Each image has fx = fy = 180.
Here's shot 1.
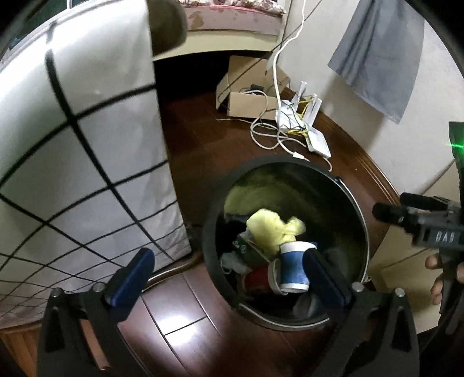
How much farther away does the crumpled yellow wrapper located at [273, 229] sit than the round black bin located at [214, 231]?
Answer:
0.15 m
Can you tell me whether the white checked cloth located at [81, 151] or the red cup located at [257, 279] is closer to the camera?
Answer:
The white checked cloth
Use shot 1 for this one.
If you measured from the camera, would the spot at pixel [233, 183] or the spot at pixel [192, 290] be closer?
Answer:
The spot at pixel [233, 183]
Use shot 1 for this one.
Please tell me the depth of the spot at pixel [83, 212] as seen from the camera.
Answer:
0.07 m
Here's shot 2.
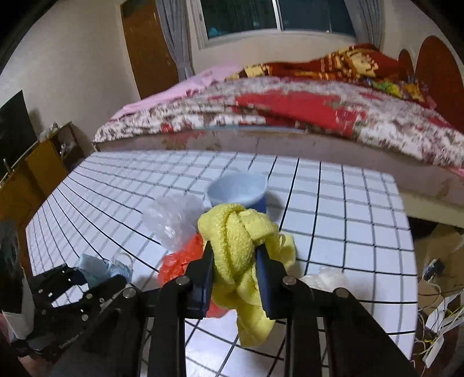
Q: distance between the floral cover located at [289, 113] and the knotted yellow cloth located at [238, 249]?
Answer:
0.36 m
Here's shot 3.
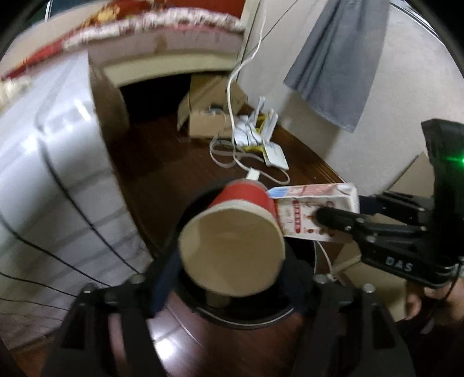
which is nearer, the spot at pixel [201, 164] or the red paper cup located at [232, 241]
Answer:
The red paper cup located at [232, 241]
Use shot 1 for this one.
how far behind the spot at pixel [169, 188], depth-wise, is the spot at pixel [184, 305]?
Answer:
0.24 m
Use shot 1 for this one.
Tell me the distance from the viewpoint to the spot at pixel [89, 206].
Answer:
0.07 m
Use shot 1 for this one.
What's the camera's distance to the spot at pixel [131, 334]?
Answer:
0.28 m
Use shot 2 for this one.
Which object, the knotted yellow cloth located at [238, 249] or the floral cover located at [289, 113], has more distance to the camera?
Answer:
The floral cover
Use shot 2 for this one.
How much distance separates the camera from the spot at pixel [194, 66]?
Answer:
1.58 m
